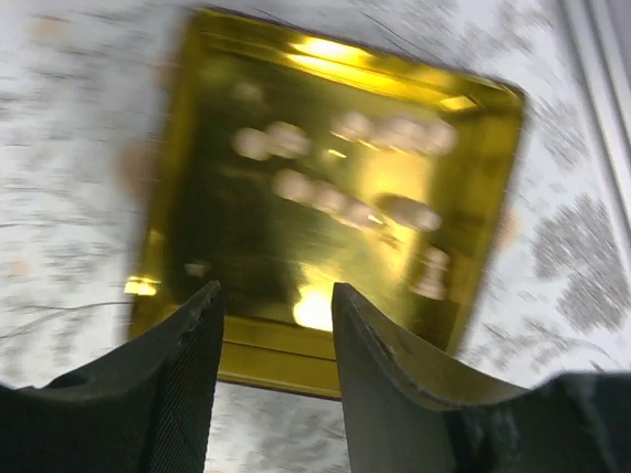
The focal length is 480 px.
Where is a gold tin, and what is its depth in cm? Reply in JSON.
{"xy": [254, 228], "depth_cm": 27.8}
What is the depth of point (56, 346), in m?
0.281
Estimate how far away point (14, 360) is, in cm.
28.0
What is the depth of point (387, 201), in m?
0.279
